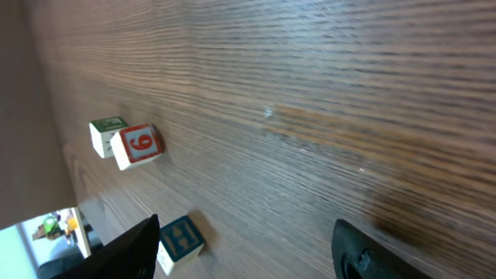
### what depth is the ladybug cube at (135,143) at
8.1 inches

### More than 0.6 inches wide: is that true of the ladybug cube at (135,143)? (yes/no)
yes

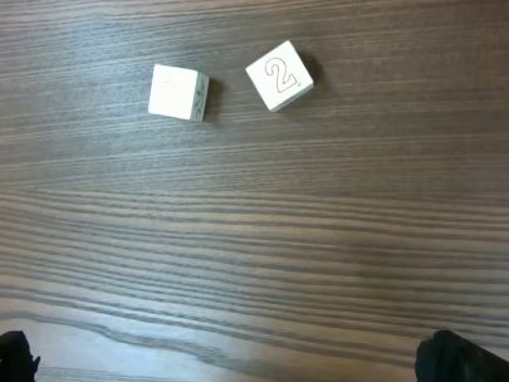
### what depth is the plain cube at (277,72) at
9.4 inches

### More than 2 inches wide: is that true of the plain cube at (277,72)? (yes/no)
no

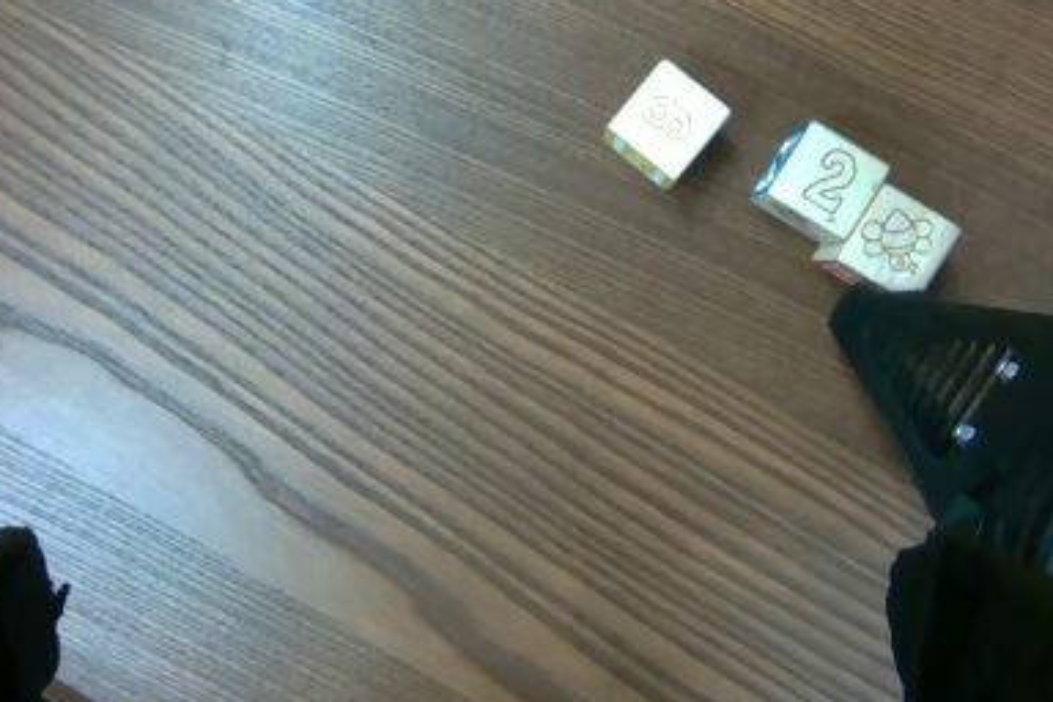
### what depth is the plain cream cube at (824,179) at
11.5 inches

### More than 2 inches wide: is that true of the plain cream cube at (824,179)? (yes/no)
no

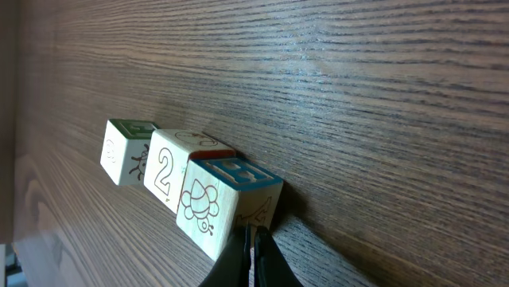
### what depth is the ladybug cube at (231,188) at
3.5 inches

